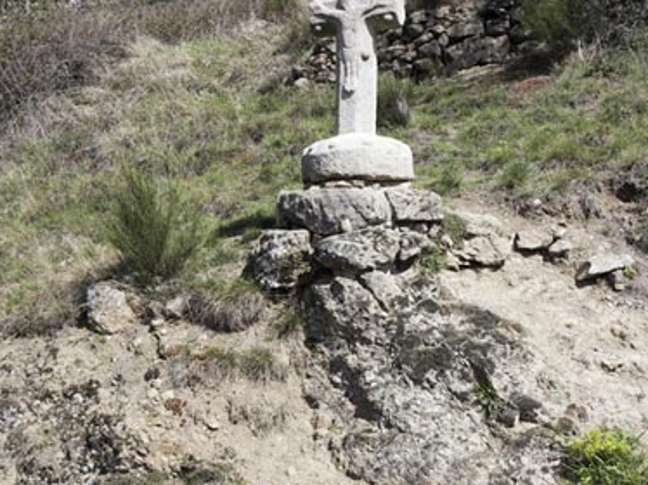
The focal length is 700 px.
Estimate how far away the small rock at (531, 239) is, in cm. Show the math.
Opposite edges: (513, 240), (554, 239)
Real span ≈ 29.9 cm
Span in pixels = √((554 - 513)² + (240 - 239)²) = 41 px
Distance = focal length × real span / span in pixels = 700 × 29.9 / 41 = 510.5 cm
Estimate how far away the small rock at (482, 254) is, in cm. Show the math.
Opposite edges: (456, 251), (508, 253)
Real span ≈ 37.3 cm
Span in pixels = √((508 - 456)² + (253 - 251)²) = 52 px
Distance = focal length × real span / span in pixels = 700 × 37.3 / 52 = 502.1 cm
